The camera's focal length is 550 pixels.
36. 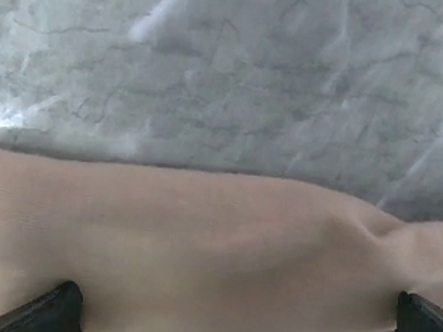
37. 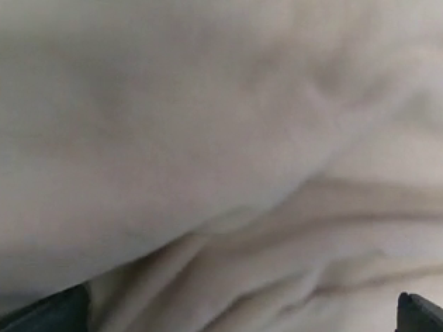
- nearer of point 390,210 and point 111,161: point 111,161
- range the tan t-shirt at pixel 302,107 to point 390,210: 2 inches
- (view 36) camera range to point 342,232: 6 inches
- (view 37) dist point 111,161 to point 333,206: 3 inches
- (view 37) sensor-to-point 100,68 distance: 6 inches
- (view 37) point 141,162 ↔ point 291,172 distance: 2 inches
